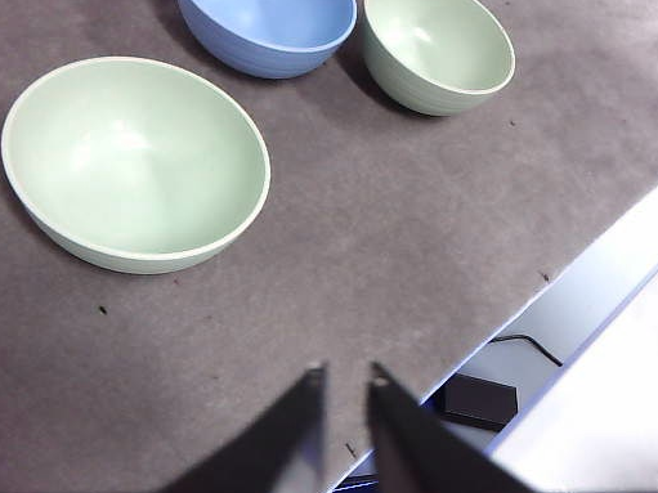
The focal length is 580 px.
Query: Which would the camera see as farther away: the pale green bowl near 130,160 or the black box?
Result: black box
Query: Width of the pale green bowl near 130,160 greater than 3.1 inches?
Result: yep
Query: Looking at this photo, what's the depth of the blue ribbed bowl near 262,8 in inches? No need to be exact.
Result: 19
